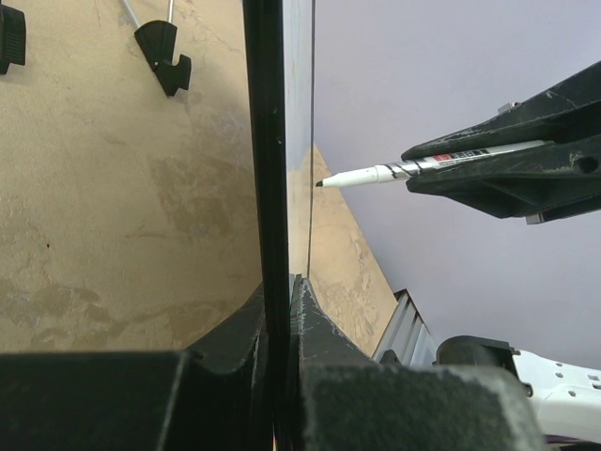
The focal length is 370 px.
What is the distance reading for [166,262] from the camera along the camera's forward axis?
273 millimetres

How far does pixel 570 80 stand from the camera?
0.177 meters

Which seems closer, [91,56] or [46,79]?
[46,79]

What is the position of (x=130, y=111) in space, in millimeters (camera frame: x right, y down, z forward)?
(-150, -100, 310)

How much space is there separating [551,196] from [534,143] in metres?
0.032

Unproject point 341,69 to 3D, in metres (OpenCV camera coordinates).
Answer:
(0.061, -0.281, 0.642)

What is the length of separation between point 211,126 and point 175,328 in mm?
236

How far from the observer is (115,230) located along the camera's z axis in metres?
0.249

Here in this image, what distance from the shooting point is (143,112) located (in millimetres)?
323

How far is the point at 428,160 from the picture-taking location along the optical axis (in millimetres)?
195

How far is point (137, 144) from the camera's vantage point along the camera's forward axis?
30.1 cm

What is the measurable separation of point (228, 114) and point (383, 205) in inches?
13.08

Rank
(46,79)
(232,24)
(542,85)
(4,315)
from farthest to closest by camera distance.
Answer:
1. (232,24)
2. (542,85)
3. (46,79)
4. (4,315)

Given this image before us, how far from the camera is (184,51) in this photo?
42.5cm

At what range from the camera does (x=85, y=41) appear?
30.3 cm

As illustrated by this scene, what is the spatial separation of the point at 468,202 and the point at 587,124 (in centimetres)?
6.9

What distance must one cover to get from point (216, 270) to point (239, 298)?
3.3cm

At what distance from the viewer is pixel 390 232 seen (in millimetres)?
665

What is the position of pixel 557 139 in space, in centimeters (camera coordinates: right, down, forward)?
(13.7, -4.8, 19.7)

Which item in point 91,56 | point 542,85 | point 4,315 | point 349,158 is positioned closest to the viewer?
point 4,315

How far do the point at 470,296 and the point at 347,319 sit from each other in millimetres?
288

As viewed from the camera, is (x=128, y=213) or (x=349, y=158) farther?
(x=349, y=158)

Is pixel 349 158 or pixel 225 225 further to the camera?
pixel 349 158
